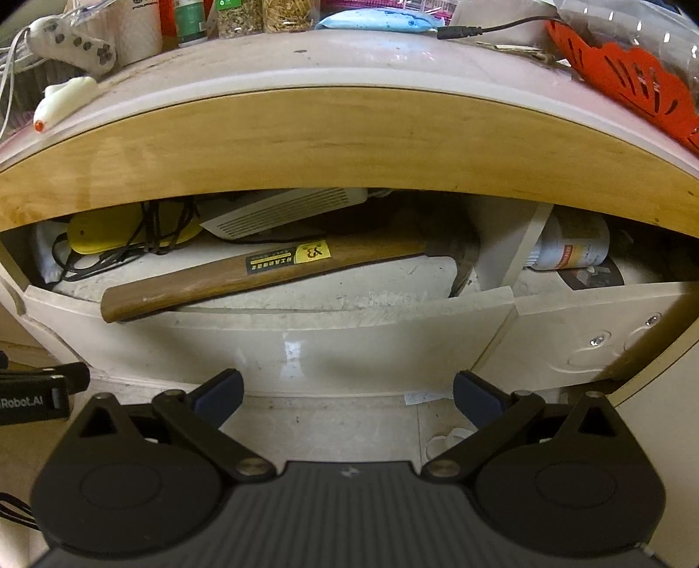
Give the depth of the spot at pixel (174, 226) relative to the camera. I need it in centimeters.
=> 27.1 centimeters
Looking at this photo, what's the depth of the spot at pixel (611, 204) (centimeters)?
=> 13.9 centimeters
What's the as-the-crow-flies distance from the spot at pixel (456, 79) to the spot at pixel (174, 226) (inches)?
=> 10.5 inches
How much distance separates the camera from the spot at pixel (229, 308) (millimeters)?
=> 252 millimeters
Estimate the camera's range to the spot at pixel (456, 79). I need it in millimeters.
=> 105 millimeters
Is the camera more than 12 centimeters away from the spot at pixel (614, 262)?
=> Yes
